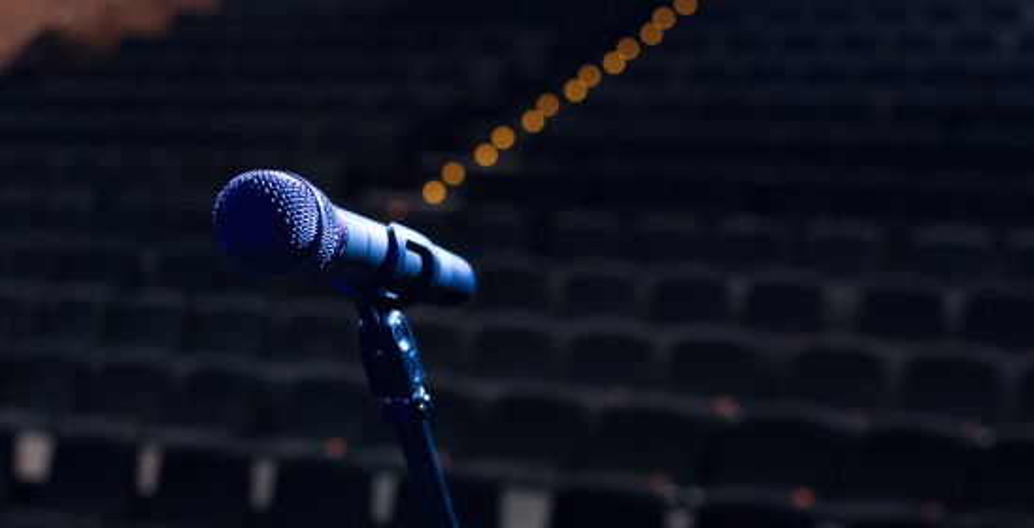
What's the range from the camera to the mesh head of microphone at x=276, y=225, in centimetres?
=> The range from the camera to the mesh head of microphone at x=276, y=225 is 85.4 centimetres.
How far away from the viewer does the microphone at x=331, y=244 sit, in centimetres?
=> In this image, the depth of the microphone at x=331, y=244 is roughly 85.7 centimetres.
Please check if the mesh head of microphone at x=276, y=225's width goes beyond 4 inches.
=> no
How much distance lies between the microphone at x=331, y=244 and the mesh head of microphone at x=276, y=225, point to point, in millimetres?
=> Going straight from the microphone at x=331, y=244 to the mesh head of microphone at x=276, y=225 covers 27 millimetres.
